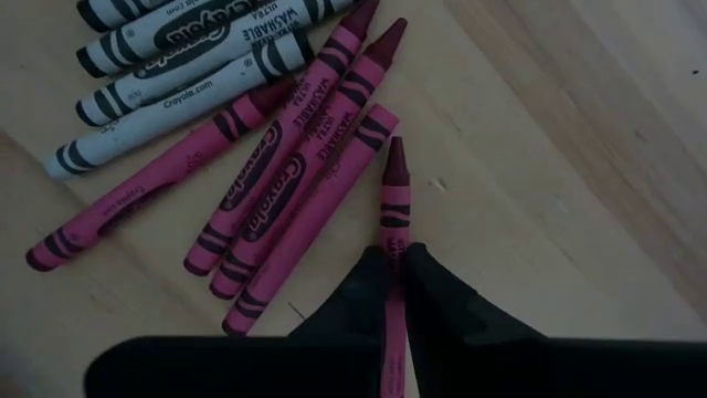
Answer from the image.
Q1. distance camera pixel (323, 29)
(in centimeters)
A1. It's roughly 8.8 cm from the lens.

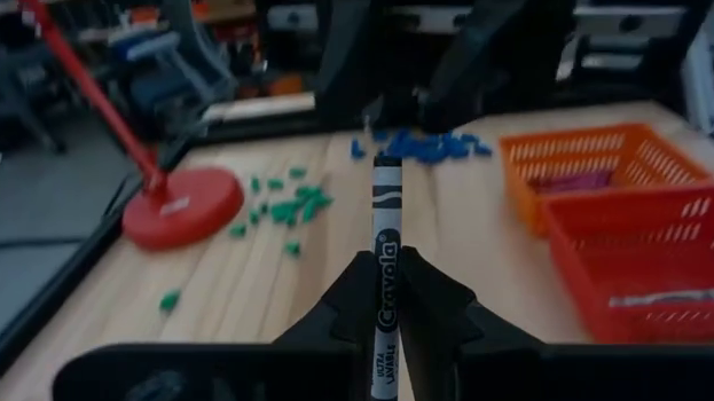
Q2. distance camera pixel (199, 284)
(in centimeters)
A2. It's roughly 37.4 cm from the lens.

